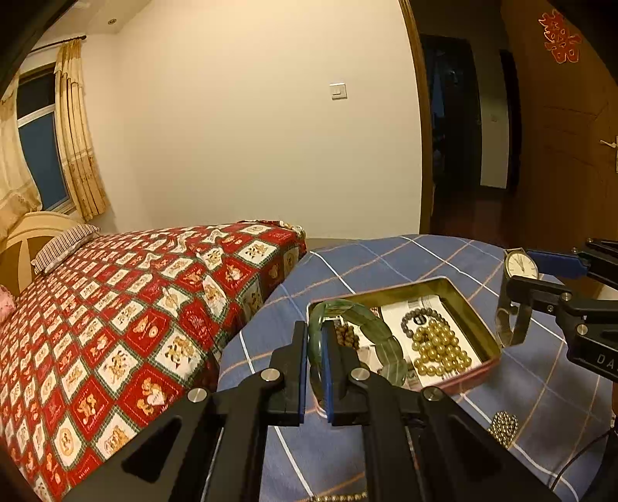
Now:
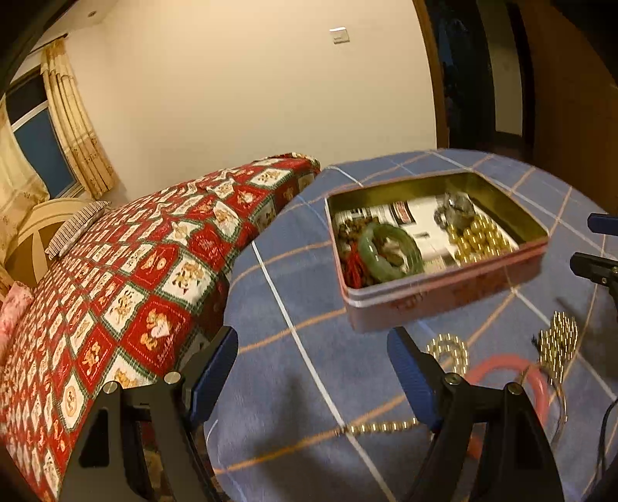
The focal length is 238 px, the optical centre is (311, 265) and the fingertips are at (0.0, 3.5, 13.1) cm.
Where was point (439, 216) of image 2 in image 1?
[406, 323]
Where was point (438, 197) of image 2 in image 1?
[410, 300]
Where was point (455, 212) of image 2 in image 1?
[423, 320]
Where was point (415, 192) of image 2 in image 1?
[388, 296]
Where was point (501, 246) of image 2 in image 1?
[459, 356]
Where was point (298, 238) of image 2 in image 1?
[281, 332]
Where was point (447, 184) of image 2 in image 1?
[419, 287]
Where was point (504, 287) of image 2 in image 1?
[455, 393]
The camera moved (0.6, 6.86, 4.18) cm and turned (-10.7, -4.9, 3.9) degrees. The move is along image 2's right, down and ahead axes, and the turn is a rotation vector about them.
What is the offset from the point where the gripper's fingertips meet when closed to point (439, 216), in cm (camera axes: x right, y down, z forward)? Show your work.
Same point in image 1: (406, 323)
Lens distortion: too large to triangulate
Depth by eye ≈ 24.2 cm
Right of the camera ≈ 14.8 cm
Down from the camera ≈ -5.8 cm
Offset = (right, down, depth) - fingertips = (14.8, -5.8, 24.2) - (0.0, 3.5, 13.1) = (14.8, -9.3, 11.1) cm
If I closed now, would that point be between the fingertips? no
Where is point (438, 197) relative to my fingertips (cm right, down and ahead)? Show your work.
Same point in image 1: (410, 300)
Lens distortion: too large to triangulate
Depth by eye ≈ 26.3 cm
Right of the camera ≈ 16.1 cm
Down from the camera ≈ -8.8 cm
Offset = (right, down, depth) - fingertips = (16.1, -8.8, 26.3) - (0.0, 3.5, 13.1) = (16.1, -12.3, 13.2) cm
If I closed now, would that point be between the fingertips? no
